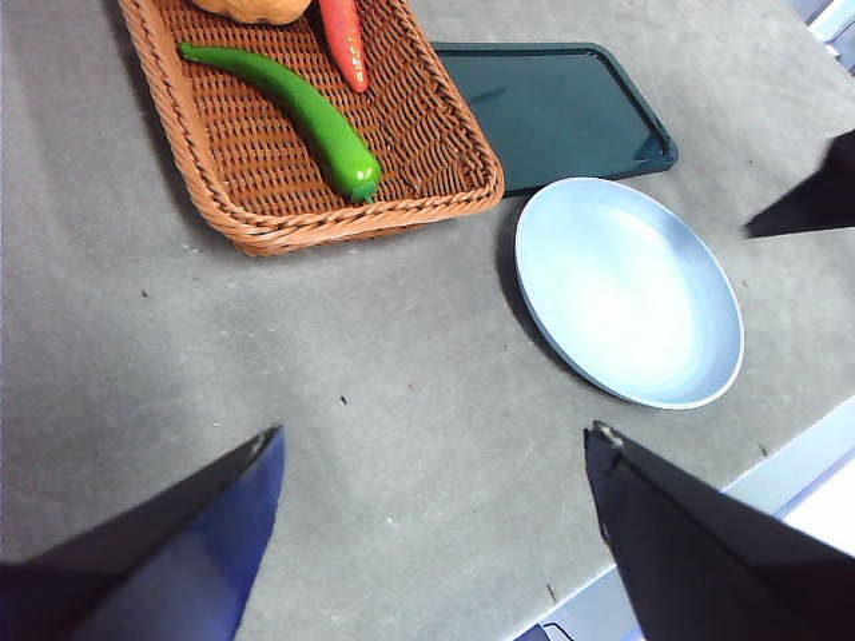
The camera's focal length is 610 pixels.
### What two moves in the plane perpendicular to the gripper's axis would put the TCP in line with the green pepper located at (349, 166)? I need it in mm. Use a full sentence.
Aligning the claw with the green pepper located at (349, 166) in the gripper's frame takes 55 mm left and 30 mm up.

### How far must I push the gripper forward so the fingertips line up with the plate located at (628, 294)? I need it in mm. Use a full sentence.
The forward offset of the plate located at (628, 294) from the gripper's fingertips along the gripper's axis is 344 mm.

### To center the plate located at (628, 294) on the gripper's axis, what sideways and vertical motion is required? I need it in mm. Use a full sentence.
To line the gripper up with the plate located at (628, 294) in its own frame, it should move 151 mm right and 77 mm down.

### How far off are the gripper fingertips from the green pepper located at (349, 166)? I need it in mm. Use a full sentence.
Measured at the fingertips, my distance to the green pepper located at (349, 166) is 279 mm.

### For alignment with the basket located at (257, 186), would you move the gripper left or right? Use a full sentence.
Relative to the gripper, the basket located at (257, 186) is on the left.

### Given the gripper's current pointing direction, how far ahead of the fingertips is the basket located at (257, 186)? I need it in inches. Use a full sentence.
In the pointing direction, the distance still to close between the jaws and the basket located at (257, 186) is 10.7 in.

